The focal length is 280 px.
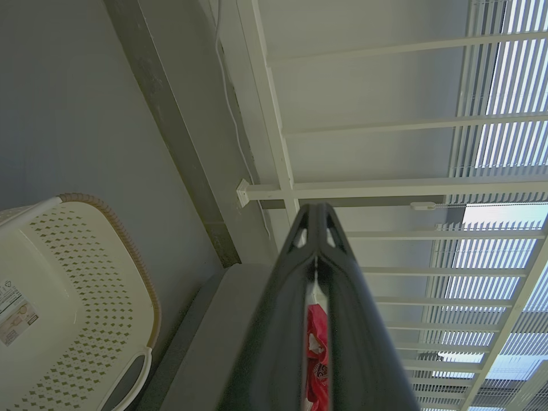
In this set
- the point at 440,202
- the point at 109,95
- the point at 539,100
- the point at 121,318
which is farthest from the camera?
the point at 440,202

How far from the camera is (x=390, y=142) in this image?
38.17 inches

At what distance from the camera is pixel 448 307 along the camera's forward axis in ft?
3.81

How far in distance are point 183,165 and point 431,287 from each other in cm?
106.3

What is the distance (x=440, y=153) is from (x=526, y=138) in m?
0.26

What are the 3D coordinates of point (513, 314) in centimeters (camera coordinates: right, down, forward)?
(100.3, 46.2, 105.7)

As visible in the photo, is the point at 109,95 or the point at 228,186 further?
the point at 228,186

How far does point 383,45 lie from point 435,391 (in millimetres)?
2027

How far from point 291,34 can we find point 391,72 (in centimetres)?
33.5

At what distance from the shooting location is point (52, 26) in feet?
1.52

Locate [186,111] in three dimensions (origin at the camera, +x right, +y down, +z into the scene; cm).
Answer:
(-20.8, -22.8, 68.5)

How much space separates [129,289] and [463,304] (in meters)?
1.22

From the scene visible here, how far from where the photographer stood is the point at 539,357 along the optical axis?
1.36 m

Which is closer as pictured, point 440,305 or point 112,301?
point 112,301

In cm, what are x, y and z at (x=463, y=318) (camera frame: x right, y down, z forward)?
(86.5, 52.2, 118.9)

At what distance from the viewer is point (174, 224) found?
75.3 centimetres

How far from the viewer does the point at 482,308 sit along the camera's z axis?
111.7 centimetres

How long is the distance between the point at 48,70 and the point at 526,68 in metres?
1.02

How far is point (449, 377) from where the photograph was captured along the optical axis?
5.032ft

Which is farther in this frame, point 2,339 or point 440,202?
point 440,202

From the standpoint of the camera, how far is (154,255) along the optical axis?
683mm

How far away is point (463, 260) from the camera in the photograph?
99.4 centimetres

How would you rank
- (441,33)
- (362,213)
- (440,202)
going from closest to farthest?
(441,33) → (440,202) → (362,213)
